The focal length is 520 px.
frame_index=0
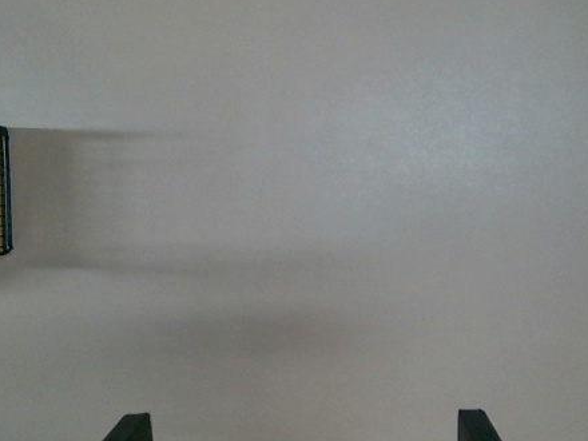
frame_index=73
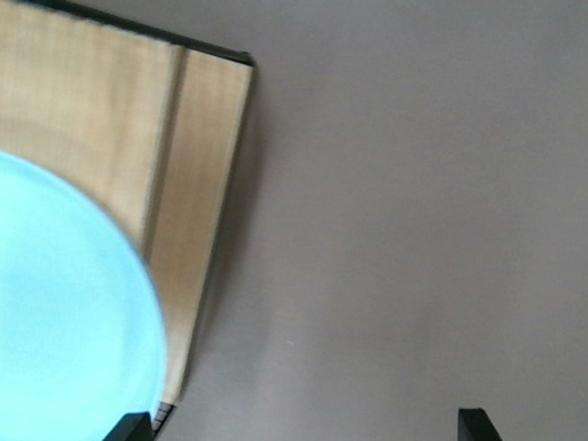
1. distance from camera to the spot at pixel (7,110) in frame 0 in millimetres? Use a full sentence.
The depth of the spot at pixel (7,110) in frame 0 is 673 millimetres.
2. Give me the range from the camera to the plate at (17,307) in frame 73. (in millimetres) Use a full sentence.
The plate at (17,307) in frame 73 appears at a camera distance of 275 millimetres.
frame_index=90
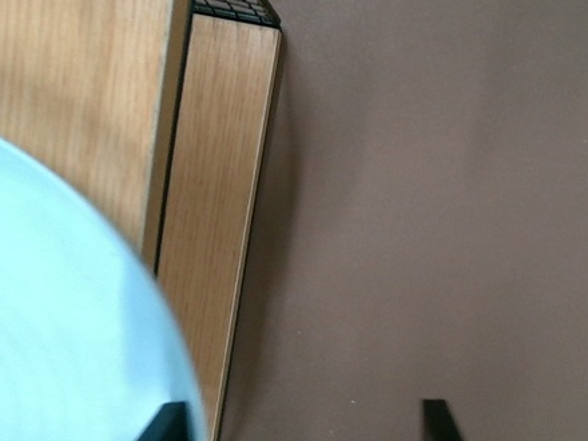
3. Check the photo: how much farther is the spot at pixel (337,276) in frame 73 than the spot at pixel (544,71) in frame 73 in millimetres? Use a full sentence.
The depth of the spot at pixel (337,276) in frame 73 exceeds that of the spot at pixel (544,71) in frame 73 by 61 millimetres.
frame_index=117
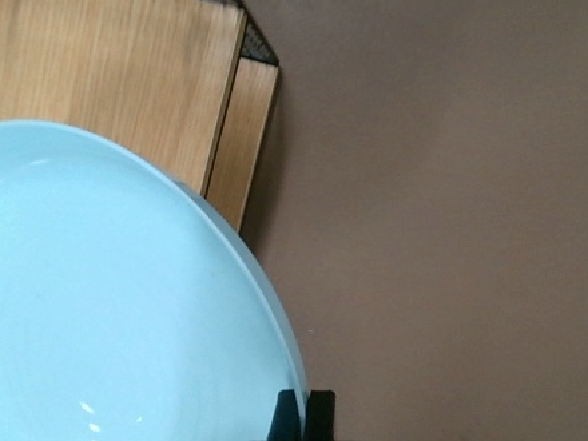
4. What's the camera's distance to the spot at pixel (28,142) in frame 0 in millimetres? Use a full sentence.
From where the picture was taken, the spot at pixel (28,142) in frame 0 is about 672 millimetres away.
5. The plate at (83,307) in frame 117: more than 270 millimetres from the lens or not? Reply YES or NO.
NO
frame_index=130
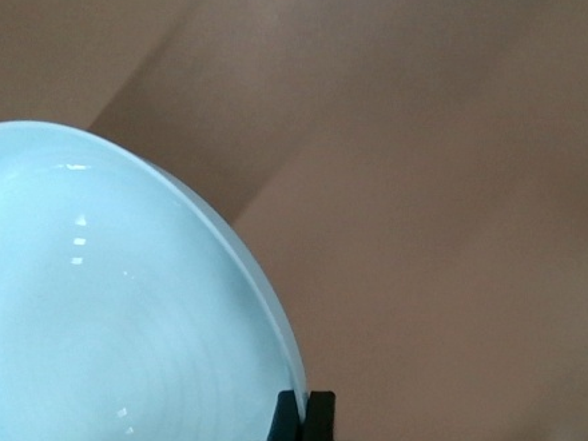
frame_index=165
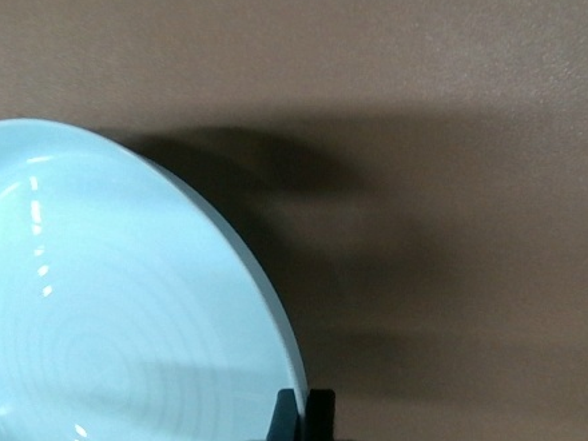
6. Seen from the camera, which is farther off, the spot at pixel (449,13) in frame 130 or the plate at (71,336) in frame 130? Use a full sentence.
Of the spot at pixel (449,13) in frame 130 and the plate at (71,336) in frame 130, the one farther from the camera is the spot at pixel (449,13) in frame 130.
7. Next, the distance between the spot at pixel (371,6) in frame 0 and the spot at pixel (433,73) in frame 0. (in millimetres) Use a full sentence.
The estimated distance from the spot at pixel (433,73) in frame 0 to the spot at pixel (371,6) in frame 0 is 109 millimetres.
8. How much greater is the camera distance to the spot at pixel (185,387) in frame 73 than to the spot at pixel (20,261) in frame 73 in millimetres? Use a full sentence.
The spot at pixel (185,387) in frame 73 sits deeper in the scene than the spot at pixel (20,261) in frame 73, by 188 millimetres.
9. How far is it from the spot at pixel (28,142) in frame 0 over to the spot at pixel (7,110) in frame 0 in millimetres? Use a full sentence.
Taking depth into account, the spot at pixel (28,142) in frame 0 and the spot at pixel (7,110) in frame 0 are 47 millimetres apart.
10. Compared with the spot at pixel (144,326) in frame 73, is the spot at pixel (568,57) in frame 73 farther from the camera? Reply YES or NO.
YES
